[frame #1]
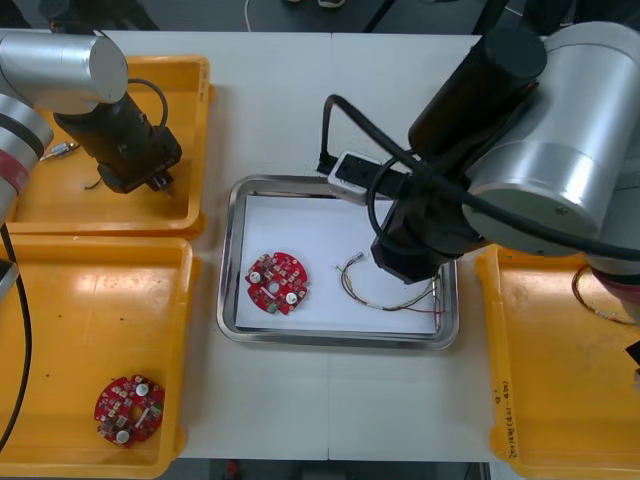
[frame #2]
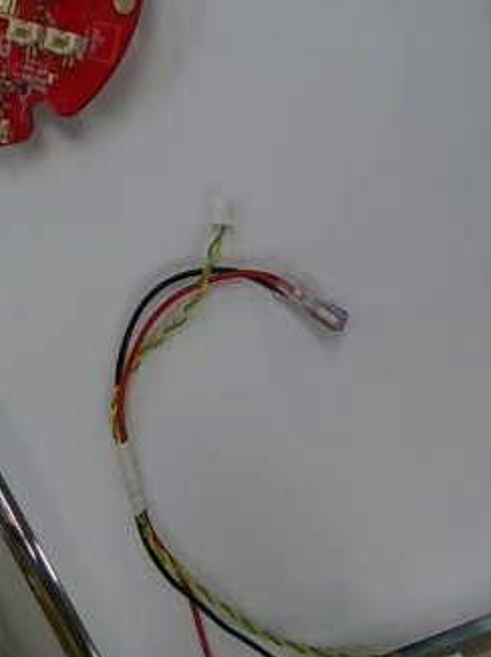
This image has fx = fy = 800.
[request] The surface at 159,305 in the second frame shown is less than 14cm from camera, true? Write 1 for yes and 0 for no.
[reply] 0
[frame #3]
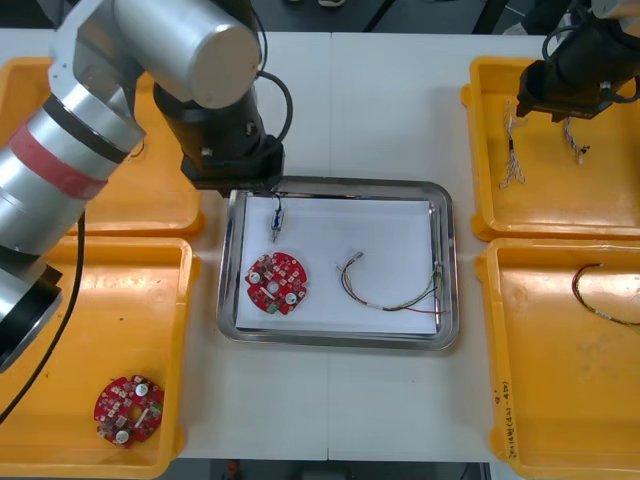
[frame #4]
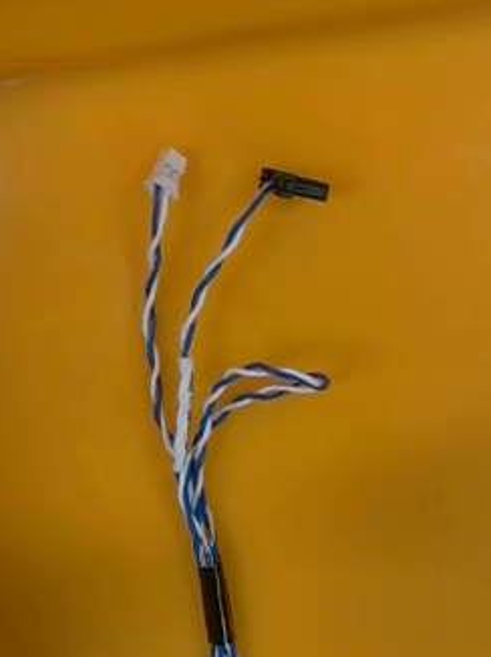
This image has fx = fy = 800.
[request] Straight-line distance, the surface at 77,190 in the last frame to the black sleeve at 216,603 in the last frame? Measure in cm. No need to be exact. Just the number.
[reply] 9
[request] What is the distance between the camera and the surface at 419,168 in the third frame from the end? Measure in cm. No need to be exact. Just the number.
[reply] 23
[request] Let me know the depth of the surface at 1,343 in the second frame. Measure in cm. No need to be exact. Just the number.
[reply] 24
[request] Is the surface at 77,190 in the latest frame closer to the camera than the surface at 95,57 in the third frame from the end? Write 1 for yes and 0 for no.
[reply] 1
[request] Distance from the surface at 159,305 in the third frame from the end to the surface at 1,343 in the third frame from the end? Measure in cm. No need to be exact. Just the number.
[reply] 5
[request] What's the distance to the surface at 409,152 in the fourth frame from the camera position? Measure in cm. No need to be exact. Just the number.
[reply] 15
